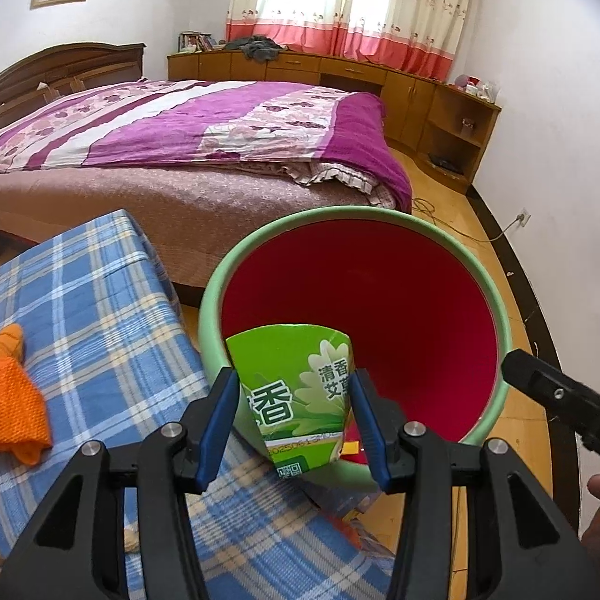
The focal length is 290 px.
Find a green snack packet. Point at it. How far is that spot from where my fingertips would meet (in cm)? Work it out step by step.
Where the fingertips would meet: at (298, 375), depth: about 13.1 cm
Green snack packet: at (293, 370), depth: about 11.5 cm
Ahead = object depth - fingertip depth = 11.5 - 13.1 = -1.6 cm
Right of the fingertips: about -0.2 cm
Down from the fingertips: about -0.6 cm
Distance = sqrt(ahead^2 + right^2 + down^2) = sqrt((-1.6)^2 + (-0.2)^2 + (-0.6)^2) = 1.7 cm
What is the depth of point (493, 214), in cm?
148.6
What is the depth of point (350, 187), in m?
0.545
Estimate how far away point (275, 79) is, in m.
2.190
